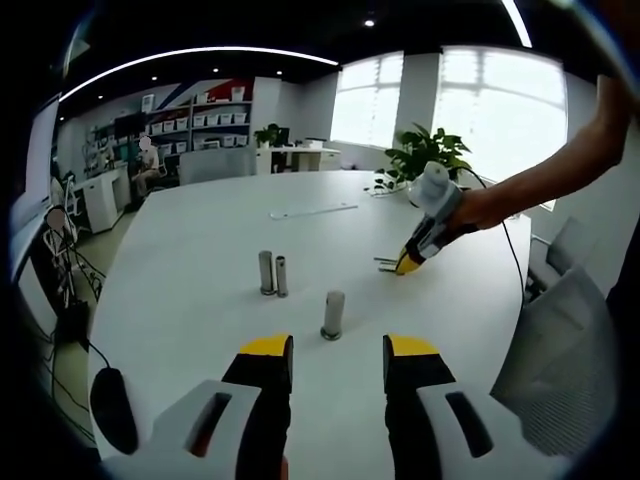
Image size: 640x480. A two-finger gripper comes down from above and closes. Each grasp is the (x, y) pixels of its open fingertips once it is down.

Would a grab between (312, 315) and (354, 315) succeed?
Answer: Yes

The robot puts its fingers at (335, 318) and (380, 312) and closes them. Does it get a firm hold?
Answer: No

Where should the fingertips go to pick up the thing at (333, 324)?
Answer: [[308, 318], [356, 311]]

